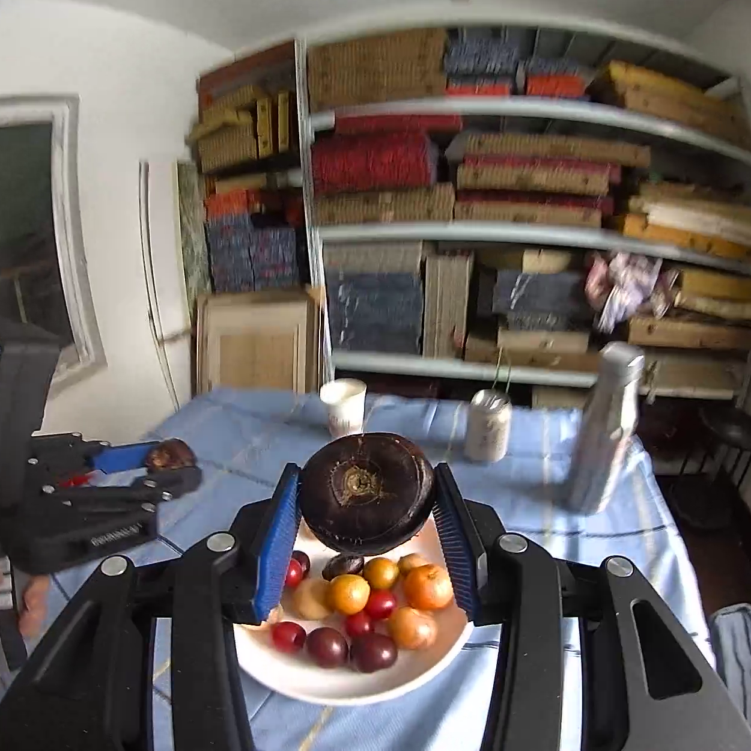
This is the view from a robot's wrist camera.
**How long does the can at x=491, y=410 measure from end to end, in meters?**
0.106 meters.

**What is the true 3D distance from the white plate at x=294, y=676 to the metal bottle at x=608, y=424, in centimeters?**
40.4 centimeters.

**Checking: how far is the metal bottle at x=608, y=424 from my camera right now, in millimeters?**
350 millimeters.

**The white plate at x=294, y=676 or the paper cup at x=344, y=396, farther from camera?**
The paper cup.

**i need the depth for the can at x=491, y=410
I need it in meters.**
0.489 meters.

